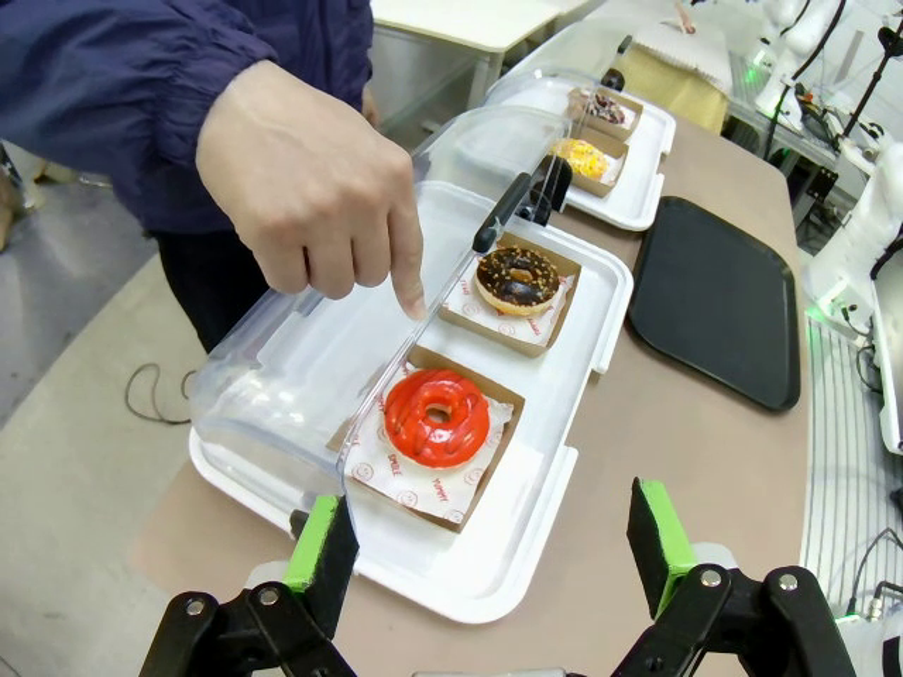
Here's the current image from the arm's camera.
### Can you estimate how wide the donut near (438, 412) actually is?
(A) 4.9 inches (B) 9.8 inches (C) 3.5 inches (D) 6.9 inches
C

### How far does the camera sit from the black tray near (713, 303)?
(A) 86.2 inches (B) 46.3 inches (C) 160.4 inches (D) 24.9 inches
D

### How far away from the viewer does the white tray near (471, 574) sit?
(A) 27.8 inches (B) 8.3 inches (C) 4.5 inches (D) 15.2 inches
D

